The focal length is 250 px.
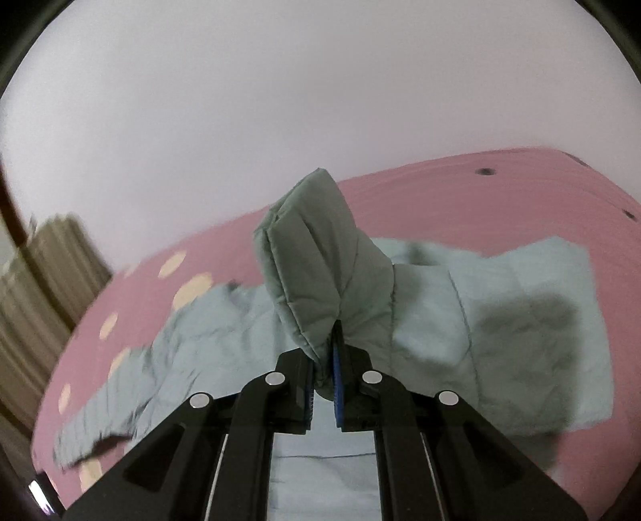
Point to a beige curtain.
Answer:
[40, 289]

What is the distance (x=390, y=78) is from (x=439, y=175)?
212 mm

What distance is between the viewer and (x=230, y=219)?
0.56m

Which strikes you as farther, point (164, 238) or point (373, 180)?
point (164, 238)

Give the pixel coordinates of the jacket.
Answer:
(317,281)

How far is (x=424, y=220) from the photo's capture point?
32.5 cm

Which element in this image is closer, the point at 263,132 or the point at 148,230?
the point at 263,132

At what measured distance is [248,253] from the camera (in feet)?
1.40

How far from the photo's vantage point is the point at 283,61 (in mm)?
336

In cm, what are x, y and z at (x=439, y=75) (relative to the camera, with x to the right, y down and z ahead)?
(22.4, -37.3, 32.3)

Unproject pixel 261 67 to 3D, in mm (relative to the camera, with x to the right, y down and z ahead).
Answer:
(-118, -389, 343)

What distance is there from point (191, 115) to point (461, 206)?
0.56 m

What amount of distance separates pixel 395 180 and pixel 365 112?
5.81 inches

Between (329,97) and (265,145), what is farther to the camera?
(265,145)

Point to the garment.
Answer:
(521,321)

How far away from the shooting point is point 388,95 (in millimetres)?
368

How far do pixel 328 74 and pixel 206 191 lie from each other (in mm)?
377

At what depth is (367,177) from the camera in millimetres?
469

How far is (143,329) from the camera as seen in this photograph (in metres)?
0.38

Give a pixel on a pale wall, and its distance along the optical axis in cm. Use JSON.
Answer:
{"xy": [321, 100], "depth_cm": 38.7}

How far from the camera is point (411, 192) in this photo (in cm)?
39.0
